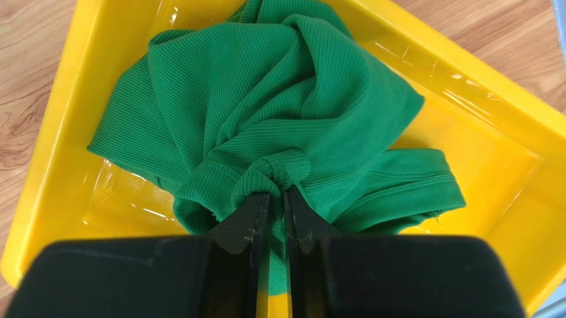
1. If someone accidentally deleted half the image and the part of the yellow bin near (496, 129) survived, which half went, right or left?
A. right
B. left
B
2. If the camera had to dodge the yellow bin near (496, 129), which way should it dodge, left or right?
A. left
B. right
A
